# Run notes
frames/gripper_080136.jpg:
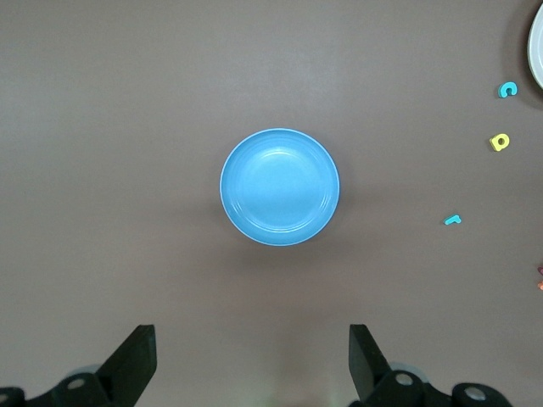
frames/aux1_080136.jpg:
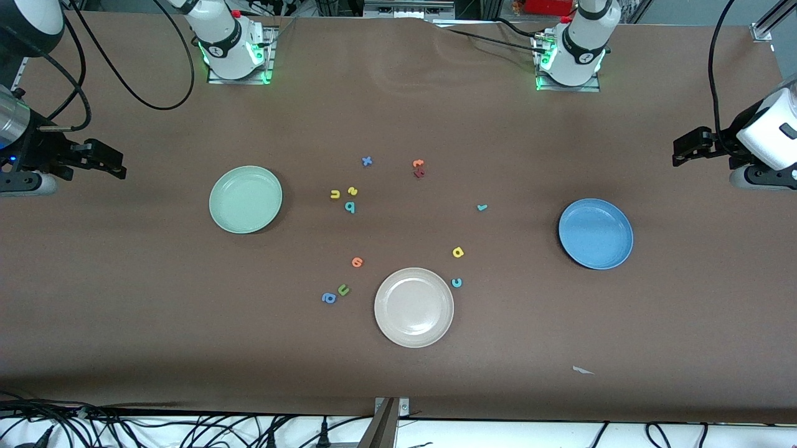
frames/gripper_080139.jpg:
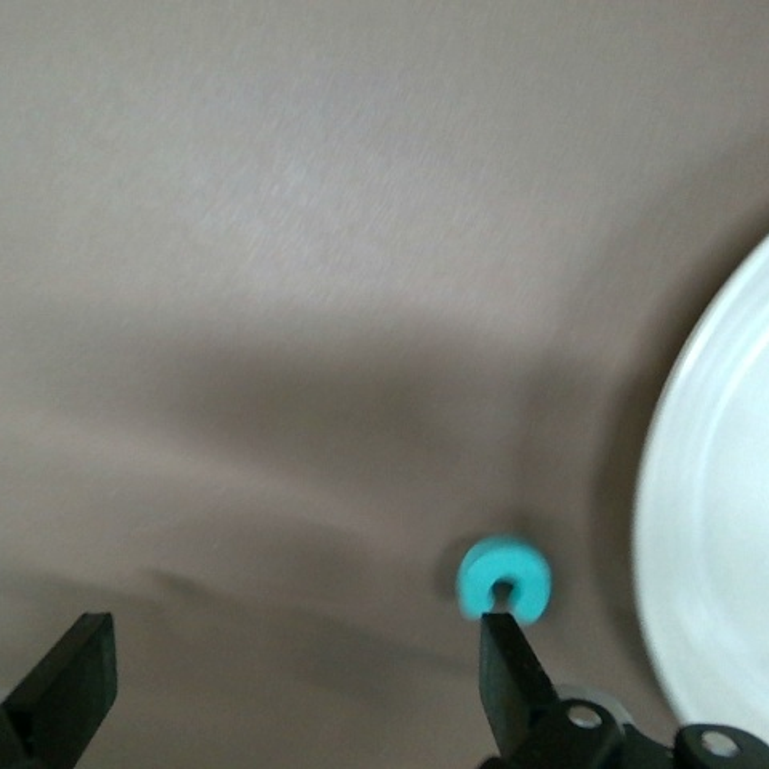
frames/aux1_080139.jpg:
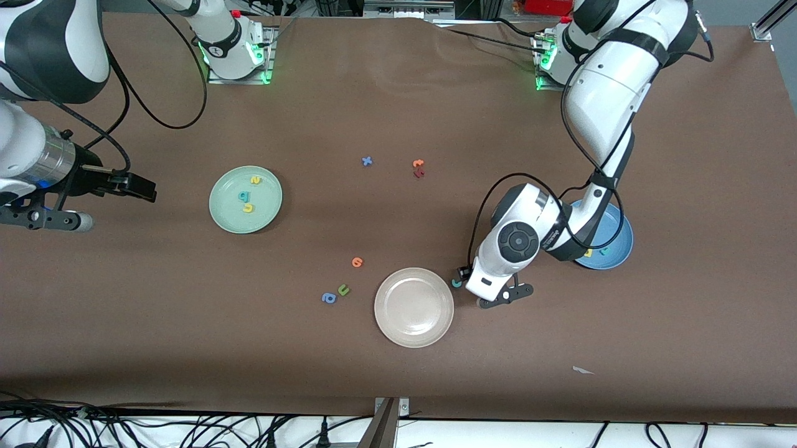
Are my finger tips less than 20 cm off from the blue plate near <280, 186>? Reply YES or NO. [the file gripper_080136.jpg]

NO

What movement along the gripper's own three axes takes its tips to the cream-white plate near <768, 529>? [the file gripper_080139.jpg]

right: 13.2 cm, up: 2.2 cm, forward: 1.2 cm

